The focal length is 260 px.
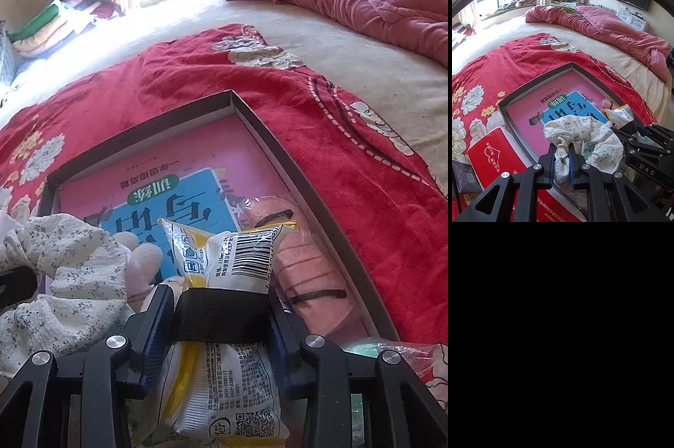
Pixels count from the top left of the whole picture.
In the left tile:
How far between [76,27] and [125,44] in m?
1.163

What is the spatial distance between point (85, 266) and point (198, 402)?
82mm

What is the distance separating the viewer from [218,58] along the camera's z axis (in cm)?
35.9

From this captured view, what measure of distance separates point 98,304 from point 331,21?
698mm

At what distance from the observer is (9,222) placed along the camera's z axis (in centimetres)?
16.5

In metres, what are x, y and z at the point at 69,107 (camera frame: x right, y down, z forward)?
(-0.321, -0.246, 0.435)

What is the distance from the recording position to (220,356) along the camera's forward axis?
82 millimetres

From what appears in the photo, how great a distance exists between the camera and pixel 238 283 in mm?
93

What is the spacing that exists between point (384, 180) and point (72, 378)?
0.226 metres

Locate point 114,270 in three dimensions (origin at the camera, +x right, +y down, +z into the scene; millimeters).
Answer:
(-51, 22, 113)

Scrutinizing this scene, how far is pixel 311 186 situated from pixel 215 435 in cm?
14.5

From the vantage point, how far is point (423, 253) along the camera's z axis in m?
0.140

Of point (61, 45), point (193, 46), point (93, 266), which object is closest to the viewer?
point (93, 266)

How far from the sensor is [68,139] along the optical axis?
1.143 feet

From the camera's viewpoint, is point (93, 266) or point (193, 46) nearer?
point (93, 266)

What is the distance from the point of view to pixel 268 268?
0.093 metres

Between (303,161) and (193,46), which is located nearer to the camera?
(303,161)

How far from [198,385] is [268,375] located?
0.081 ft

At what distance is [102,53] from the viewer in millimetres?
650

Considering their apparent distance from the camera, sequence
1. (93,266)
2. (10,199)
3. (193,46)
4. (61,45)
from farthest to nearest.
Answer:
(61,45)
(193,46)
(10,199)
(93,266)

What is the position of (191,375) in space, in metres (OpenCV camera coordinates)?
(-0.011, 0.053, 0.079)

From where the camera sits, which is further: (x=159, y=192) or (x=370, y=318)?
(x=159, y=192)

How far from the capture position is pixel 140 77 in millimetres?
389
